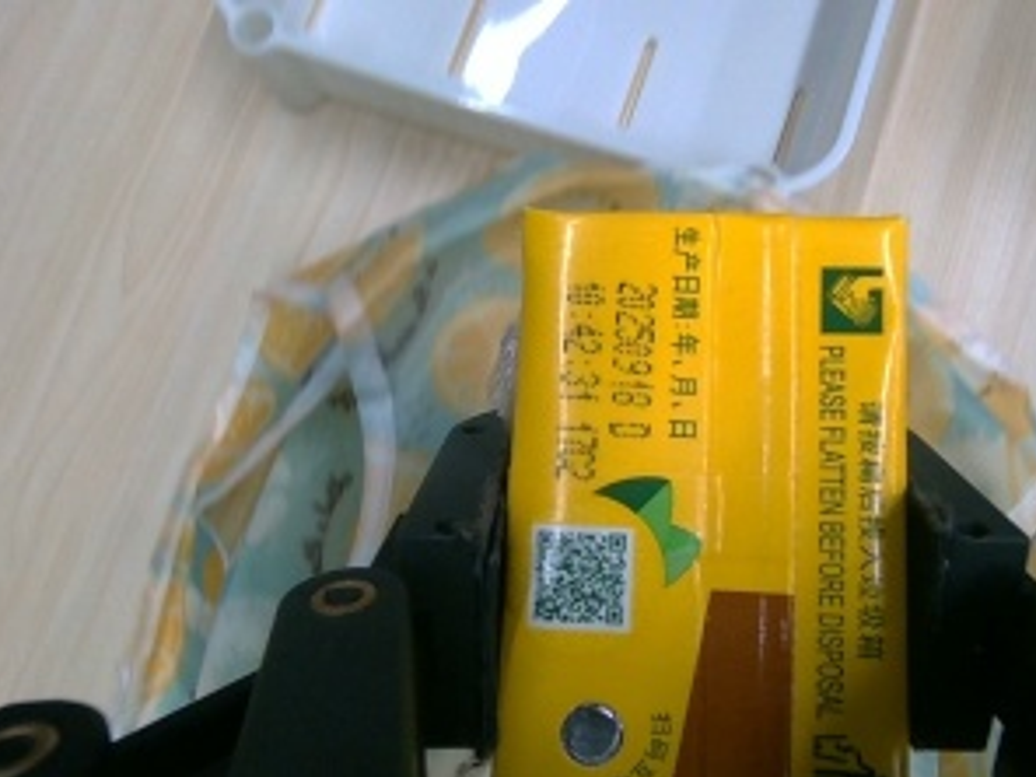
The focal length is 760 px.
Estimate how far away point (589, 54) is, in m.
0.270
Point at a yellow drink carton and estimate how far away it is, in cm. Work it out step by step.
Location: (708, 526)
Edges: (509, 525), (904, 525)
Apparent size = 904 - 509 = 395 px
True size ≈ 4.2 cm
Distance = focal length · true size / apparent size = 760 · 4.2 / 395 = 8.1 cm
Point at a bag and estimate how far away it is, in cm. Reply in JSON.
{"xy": [306, 421], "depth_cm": 19.5}
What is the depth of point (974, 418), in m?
0.200
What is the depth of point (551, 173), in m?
0.185
